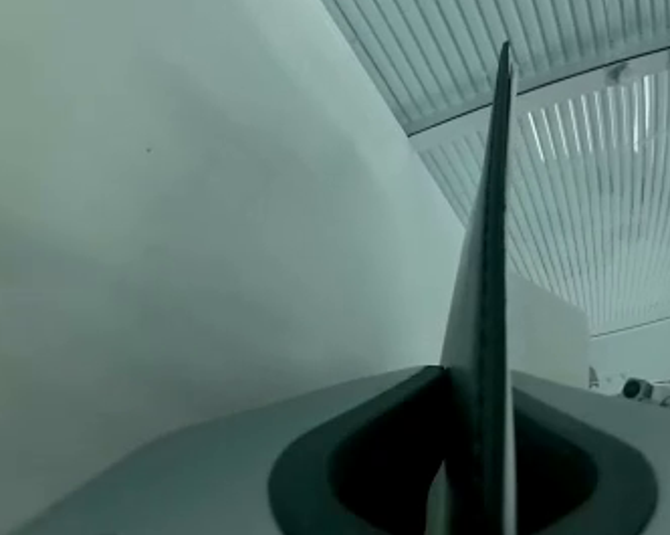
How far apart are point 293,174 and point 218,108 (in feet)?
0.24

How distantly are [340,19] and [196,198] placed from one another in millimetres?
326

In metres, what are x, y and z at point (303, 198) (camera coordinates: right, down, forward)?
(-0.026, -0.053, 0.247)

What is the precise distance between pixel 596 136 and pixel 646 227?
35.4 centimetres

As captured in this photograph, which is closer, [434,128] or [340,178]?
[340,178]

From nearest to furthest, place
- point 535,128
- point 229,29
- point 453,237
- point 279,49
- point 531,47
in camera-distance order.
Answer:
point 229,29 → point 279,49 → point 531,47 → point 535,128 → point 453,237

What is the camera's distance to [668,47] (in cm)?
17.3

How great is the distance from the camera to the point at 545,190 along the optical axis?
1.548 ft

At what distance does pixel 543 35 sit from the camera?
10.29 inches

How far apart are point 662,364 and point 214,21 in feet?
8.99

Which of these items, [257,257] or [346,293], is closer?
[257,257]

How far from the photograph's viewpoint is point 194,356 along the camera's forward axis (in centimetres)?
16.6

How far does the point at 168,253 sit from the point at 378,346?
0.614 ft

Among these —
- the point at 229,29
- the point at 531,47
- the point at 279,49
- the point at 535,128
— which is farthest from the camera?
the point at 535,128

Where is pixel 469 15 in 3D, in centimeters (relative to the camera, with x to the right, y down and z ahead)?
(14.4, -31.9, 27.9)

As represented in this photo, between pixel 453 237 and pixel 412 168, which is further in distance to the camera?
pixel 453 237

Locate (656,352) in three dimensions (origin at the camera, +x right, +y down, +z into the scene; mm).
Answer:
(1852, 627, 1156)

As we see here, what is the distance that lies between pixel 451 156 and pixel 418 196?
132 mm

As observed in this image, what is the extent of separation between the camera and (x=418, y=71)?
1.194ft

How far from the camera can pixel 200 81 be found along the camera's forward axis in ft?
0.61

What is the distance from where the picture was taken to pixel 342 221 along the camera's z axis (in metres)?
0.28

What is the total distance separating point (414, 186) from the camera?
0.41 metres

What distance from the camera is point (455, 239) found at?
1.649ft
